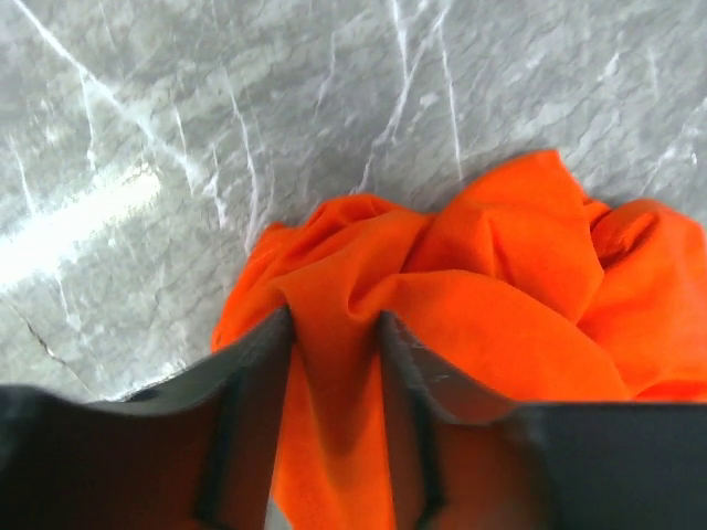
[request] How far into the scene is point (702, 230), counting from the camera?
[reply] 214 millimetres.
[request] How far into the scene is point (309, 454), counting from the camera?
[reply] 145 millimetres.
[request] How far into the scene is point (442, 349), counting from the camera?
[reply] 152 millimetres.
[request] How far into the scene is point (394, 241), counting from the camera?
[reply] 168 millimetres.
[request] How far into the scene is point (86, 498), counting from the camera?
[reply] 43 millimetres.
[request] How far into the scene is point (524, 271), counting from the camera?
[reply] 183 millimetres.
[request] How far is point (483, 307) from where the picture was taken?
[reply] 156 millimetres.
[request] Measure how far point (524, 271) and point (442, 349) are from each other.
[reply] 59 millimetres.
